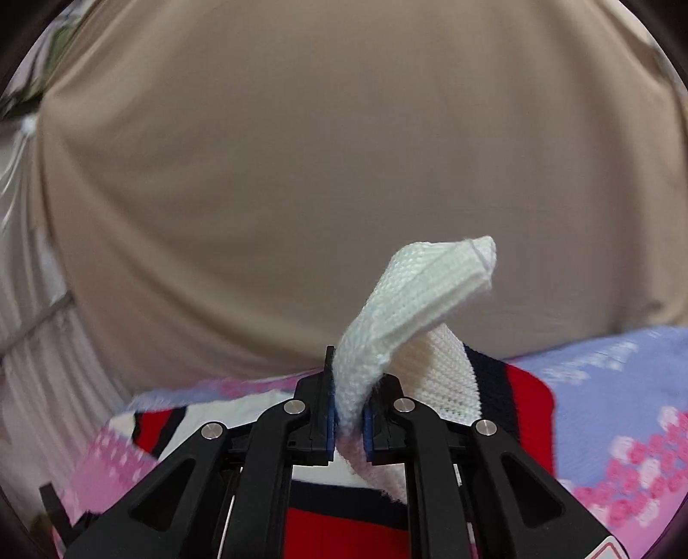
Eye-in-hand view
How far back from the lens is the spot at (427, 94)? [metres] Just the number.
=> 0.185
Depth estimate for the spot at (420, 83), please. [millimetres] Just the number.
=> 181
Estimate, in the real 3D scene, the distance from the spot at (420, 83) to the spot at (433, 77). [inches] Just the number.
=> 0.6
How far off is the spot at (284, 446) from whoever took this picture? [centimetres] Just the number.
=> 6.3
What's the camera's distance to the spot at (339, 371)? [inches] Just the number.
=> 3.6
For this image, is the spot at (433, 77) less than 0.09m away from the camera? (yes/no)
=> No.
